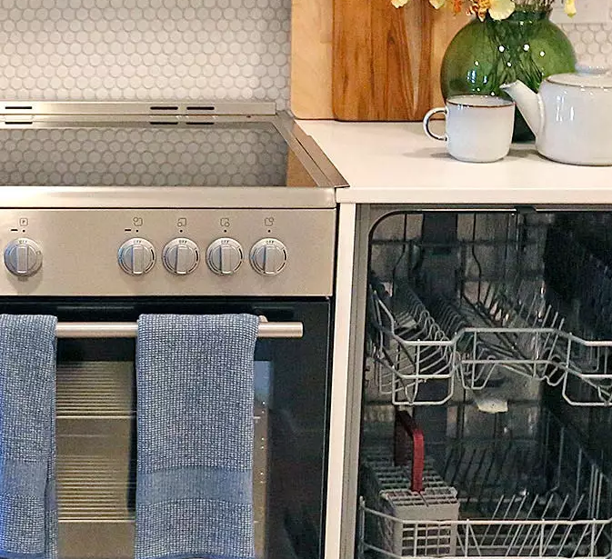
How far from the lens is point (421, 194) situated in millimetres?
2166

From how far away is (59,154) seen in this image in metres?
2.42

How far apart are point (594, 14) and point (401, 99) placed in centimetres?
37

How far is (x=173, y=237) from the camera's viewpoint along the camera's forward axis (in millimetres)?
2162

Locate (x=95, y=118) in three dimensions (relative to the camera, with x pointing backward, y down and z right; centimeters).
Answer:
(-269, -27, -35)

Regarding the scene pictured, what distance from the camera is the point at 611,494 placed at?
2419 mm

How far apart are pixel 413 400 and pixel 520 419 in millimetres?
260

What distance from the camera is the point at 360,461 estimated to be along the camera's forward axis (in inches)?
98.3

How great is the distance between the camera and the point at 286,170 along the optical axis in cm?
236

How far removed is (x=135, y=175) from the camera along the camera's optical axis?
2290mm

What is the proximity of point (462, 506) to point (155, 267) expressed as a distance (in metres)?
0.68

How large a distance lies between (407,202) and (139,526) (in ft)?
1.90

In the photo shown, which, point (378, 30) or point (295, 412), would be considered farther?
point (378, 30)

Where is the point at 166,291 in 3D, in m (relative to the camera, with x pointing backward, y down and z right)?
(-2.19, 0.02, -0.19)

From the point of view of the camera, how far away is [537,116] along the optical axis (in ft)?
7.83

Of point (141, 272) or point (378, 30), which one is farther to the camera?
point (378, 30)

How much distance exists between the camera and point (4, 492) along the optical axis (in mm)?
2167

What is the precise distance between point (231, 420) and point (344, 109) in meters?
0.71

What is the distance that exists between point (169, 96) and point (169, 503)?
0.82 metres

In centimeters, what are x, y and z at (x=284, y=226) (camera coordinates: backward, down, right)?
(-217, -7, -3)

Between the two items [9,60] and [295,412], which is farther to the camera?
[9,60]
